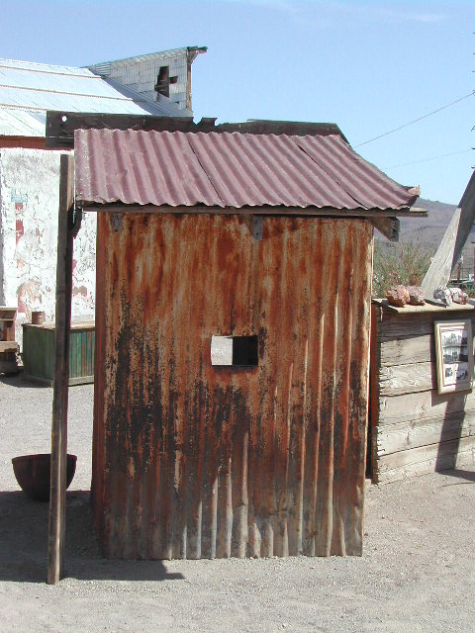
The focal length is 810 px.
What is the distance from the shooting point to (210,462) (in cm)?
607

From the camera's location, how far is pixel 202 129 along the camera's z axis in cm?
714

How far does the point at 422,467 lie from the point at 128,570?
3832 mm

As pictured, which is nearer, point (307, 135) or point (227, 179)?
point (227, 179)

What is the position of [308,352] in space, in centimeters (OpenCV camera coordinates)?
(54, 27, 618)

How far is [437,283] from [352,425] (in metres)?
5.07

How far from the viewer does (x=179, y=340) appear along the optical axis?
6.00 meters

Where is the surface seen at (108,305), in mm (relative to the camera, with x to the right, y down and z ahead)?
(-933, -82, 5879)

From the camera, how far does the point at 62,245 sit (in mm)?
5633

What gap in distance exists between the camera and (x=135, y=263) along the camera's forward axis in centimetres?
589

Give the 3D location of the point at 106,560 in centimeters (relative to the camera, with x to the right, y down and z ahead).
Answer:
(-97, 181, 604)

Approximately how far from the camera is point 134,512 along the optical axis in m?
6.00

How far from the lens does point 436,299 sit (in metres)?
8.71

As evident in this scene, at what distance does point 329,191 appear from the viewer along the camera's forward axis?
600cm

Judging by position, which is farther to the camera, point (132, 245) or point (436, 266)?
point (436, 266)

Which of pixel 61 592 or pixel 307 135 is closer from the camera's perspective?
pixel 61 592

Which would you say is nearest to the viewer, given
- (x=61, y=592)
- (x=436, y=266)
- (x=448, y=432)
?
(x=61, y=592)

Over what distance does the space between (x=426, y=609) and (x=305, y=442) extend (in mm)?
1462

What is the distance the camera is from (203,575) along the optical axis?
5848 millimetres

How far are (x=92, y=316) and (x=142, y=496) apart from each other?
10.1 meters

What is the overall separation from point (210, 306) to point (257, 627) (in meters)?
2.25

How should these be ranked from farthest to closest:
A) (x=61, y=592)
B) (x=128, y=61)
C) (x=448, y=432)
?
1. (x=128, y=61)
2. (x=448, y=432)
3. (x=61, y=592)

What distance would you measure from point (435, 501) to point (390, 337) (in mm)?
1637
